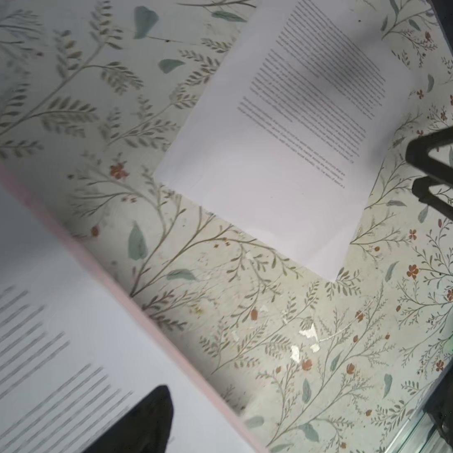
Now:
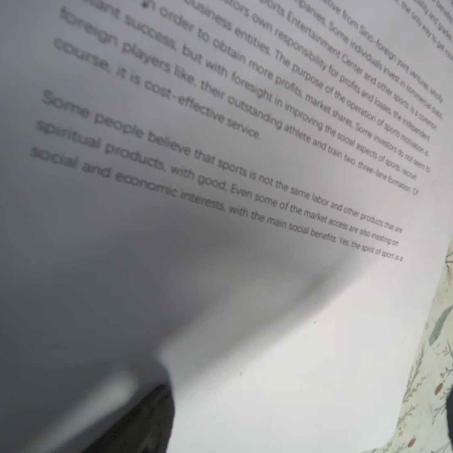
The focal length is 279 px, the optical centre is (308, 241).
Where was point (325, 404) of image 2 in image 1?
[334, 300]
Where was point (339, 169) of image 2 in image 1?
[326, 203]
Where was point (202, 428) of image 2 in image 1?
[287, 297]
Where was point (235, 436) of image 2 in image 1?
[299, 304]
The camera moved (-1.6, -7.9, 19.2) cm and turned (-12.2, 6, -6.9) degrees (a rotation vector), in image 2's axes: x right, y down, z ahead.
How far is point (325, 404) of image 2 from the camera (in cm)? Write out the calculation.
Same point in image 1: (334, 300)
Lens distortion: small, but non-square pixels can throw off triangulation
Depth ~ 13.6 cm
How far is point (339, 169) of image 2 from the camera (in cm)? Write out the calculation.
Same point in image 1: (326, 203)
Lens distortion: small
With the camera's turn undone = (326, 203) rotated by (12.2, -6, 6.9) degrees = (305, 141)
Shift in x = 305 - 339 = -34 px
Pixels from centre = 305 - 308 = -3 px
Depth = (focal length * move right - pixels from centre * move ahead) / shift = (279 * (-1.6) - (-3) * 19.2) / (-34) = (-446.4 - (-57.6)) / (-34) = -388.8 / (-34) = 11.4 cm
